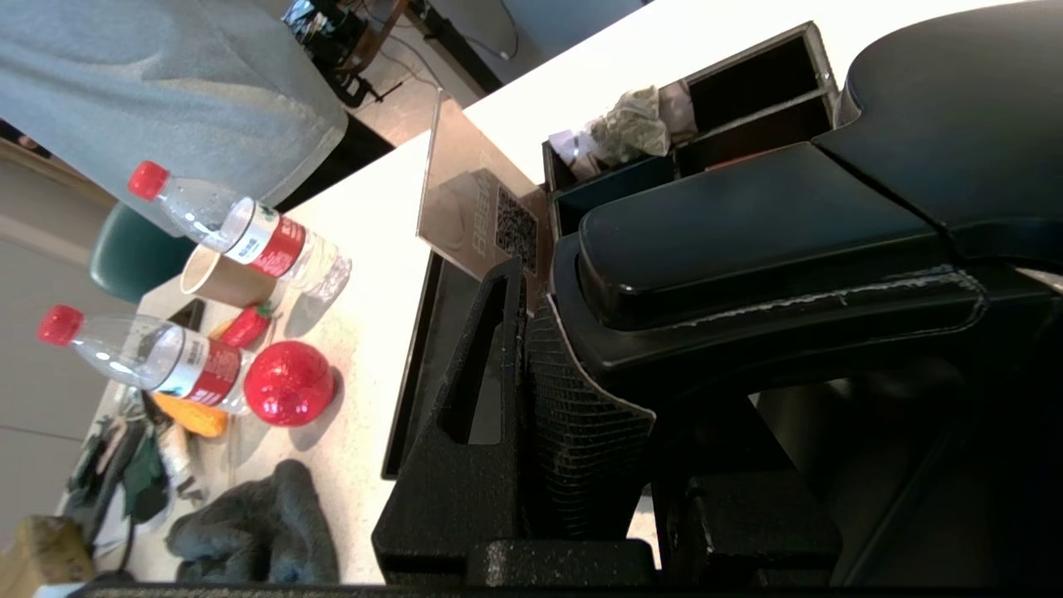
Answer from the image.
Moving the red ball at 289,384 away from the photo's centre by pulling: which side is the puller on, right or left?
left
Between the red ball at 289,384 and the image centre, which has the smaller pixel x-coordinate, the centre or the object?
the object
